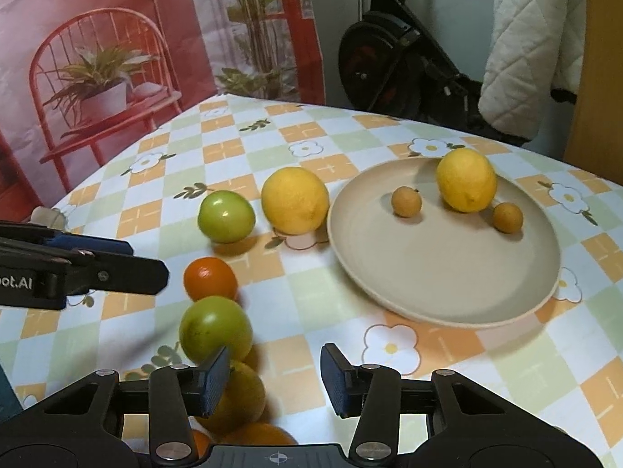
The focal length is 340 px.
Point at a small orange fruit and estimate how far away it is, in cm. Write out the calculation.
Pixel: (207, 276)
Edge pixels: (183, 279), (235, 277)
Apparent size = sqrt((235 - 183)**2 + (279 - 277)**2) = 52 px
Real size ~ 3.8 cm
Distance from the camera = focal length * real size / apparent size = 340 * 3.8 / 52 = 24.8 cm
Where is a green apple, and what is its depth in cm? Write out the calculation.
Pixel: (225, 219)
Edge pixels: (198, 216), (255, 216)
Apparent size = 255 - 198 = 57 px
Real size ~ 4.9 cm
Distance from the camera = focal length * real size / apparent size = 340 * 4.9 / 57 = 29.2 cm
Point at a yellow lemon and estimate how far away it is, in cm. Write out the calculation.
Pixel: (296, 200)
Edge pixels: (295, 166), (295, 235)
Apparent size = 235 - 166 = 69 px
Real size ~ 5.6 cm
Distance from the camera = focal length * real size / apparent size = 340 * 5.6 / 69 = 27.6 cm
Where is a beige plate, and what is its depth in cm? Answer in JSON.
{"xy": [440, 266], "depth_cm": 23.7}
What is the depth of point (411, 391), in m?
0.088
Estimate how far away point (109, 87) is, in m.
0.771
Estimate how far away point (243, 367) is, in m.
0.177
